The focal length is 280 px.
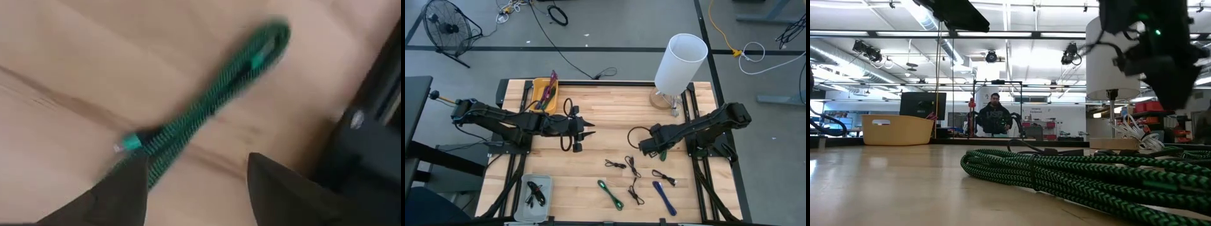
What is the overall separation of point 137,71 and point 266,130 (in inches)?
4.32

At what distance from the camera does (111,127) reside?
17.7 centimetres

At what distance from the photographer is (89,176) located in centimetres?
17.8

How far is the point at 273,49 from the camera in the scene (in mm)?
202

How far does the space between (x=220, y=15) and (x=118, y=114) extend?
3.65 inches

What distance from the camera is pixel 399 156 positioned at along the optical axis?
240 mm

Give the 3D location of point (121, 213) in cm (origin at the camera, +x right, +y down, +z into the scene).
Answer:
(-1.9, 2.4, 6.4)

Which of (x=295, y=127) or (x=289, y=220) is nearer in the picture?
(x=289, y=220)

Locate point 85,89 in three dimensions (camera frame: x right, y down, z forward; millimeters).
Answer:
(-70, -14, 165)

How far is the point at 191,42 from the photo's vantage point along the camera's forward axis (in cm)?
18.4

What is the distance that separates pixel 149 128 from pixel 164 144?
0.047 ft

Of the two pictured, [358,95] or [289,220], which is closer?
[289,220]

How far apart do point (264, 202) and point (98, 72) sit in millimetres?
123

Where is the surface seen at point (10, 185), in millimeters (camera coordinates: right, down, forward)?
(-116, 44, 160)

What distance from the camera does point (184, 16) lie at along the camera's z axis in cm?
17.9

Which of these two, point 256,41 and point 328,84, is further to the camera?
point 328,84

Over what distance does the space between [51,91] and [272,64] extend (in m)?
0.148

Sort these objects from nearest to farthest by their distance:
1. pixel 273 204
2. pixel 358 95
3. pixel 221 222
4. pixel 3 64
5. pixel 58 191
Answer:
1. pixel 273 204
2. pixel 3 64
3. pixel 58 191
4. pixel 221 222
5. pixel 358 95

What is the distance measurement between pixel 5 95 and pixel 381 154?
0.271 metres

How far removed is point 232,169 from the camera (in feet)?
0.717

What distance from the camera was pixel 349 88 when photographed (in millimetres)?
245

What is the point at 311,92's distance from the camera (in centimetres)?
23.1

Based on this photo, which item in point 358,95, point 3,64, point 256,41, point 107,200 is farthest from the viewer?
point 358,95
